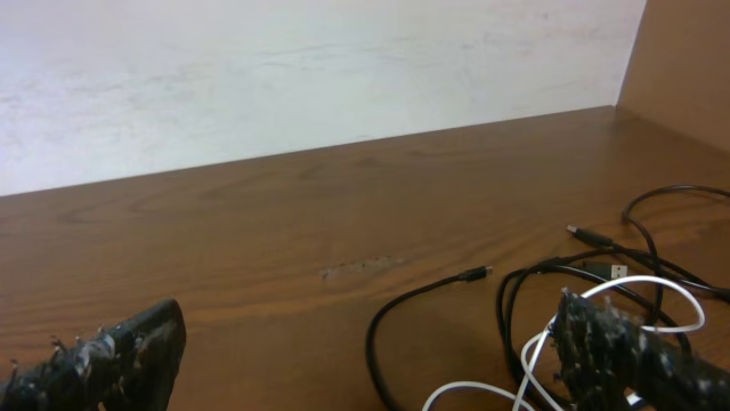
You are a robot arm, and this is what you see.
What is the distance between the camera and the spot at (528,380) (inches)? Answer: 9.6
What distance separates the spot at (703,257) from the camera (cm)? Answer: 33.4
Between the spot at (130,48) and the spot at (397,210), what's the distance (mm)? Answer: 418
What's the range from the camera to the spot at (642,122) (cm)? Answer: 59.7
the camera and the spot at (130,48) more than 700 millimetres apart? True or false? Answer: False.
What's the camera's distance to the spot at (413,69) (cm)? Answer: 57.5
